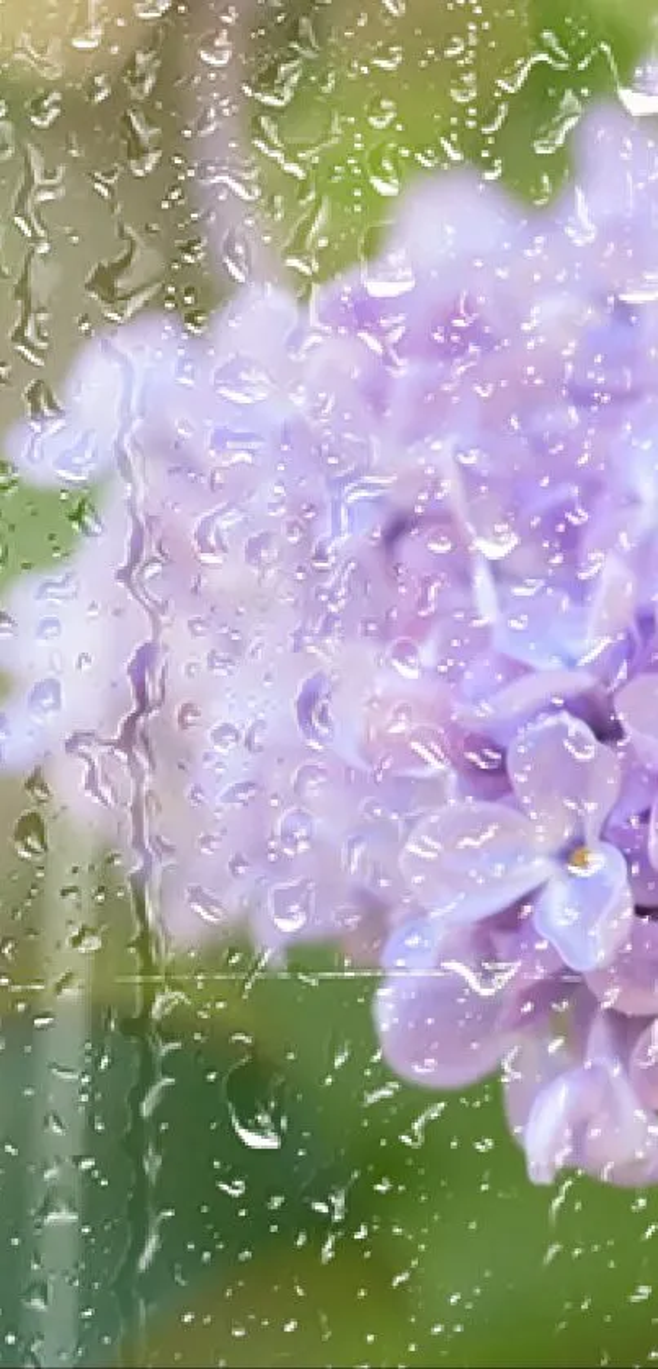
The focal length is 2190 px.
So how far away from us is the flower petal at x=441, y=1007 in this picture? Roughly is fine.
6 in.
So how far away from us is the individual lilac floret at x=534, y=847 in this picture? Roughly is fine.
6 in.
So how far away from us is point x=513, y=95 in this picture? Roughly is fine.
6 in.
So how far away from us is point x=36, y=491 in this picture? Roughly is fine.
6 in.
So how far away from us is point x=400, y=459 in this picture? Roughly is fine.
6 in.
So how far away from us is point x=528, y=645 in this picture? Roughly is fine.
6 in.
